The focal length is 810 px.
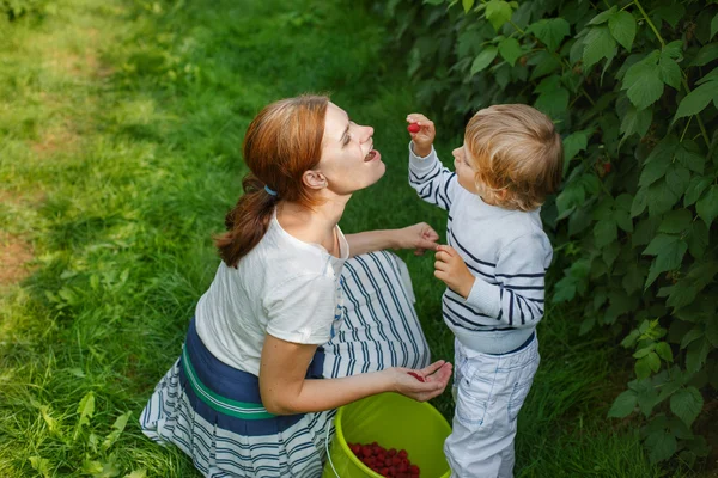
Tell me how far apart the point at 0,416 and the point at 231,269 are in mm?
1031

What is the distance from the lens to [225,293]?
2299 mm

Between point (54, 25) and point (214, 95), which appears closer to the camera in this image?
point (214, 95)

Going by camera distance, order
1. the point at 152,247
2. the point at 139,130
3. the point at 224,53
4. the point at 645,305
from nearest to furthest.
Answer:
the point at 645,305, the point at 152,247, the point at 139,130, the point at 224,53

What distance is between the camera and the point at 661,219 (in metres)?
2.29

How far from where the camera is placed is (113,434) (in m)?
2.57

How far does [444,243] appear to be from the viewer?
3.29 metres

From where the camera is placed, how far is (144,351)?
2938 millimetres

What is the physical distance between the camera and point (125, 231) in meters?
3.50

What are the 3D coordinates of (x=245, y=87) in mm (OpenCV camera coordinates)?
(-654, -876, 4688)

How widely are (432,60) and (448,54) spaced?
224mm

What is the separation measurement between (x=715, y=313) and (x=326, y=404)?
107 centimetres

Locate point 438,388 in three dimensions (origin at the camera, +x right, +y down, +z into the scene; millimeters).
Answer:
(215, 406, 2191)

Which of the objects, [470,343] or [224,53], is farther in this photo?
[224,53]

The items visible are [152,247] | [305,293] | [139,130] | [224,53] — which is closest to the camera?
[305,293]

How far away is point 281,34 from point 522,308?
3.76 m

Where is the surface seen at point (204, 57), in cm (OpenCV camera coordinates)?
(-95, -112, 499)

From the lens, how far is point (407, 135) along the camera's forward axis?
13.3ft

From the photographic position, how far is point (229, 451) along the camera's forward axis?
7.80ft

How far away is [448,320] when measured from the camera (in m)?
2.25

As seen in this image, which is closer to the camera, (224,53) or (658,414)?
(658,414)

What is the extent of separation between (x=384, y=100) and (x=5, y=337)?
2327 mm

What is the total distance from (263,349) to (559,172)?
2.91 ft
